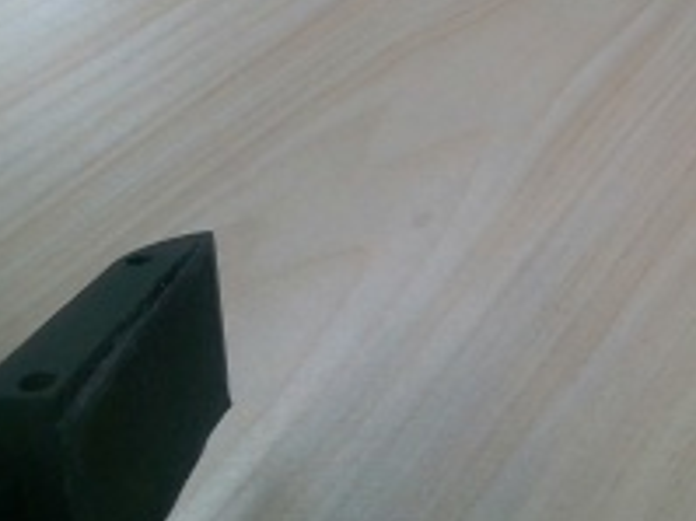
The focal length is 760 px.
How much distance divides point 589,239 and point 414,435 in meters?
0.057

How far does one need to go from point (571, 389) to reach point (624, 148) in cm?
6.2

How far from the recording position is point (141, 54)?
0.598ft

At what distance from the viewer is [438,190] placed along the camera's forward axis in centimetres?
16.4

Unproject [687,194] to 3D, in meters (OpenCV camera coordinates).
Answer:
(0.077, -0.015, 0.164)

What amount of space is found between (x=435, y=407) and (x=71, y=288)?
73 mm

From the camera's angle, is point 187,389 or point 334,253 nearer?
point 187,389

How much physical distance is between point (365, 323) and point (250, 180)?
1.63 inches

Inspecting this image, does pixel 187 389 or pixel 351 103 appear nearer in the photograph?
pixel 187 389

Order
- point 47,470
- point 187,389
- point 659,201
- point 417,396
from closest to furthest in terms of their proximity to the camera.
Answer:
point 47,470 → point 187,389 → point 417,396 → point 659,201

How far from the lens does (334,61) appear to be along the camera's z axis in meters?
0.182

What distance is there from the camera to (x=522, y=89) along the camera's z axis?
179 millimetres

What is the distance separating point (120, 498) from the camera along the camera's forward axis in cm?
7.6

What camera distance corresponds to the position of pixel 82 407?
0.069 meters

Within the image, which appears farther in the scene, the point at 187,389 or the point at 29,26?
the point at 29,26

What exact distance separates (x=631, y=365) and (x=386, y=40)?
0.319 ft

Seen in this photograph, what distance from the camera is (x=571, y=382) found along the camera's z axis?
142 millimetres

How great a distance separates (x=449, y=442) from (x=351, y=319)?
0.030 meters

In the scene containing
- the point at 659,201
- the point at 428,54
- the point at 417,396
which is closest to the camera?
the point at 417,396

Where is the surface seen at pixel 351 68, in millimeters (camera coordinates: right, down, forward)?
(1, -46, 181)

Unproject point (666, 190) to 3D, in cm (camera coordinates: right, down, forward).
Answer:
(7.2, -1.6, 16.4)

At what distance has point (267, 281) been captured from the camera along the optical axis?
15.3cm

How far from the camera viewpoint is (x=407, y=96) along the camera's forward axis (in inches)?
6.96
